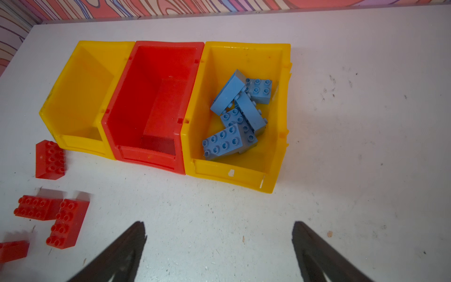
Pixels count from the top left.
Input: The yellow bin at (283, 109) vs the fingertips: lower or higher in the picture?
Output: higher
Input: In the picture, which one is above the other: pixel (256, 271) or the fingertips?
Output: the fingertips
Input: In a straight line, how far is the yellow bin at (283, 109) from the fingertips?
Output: ~14.4 centimetres
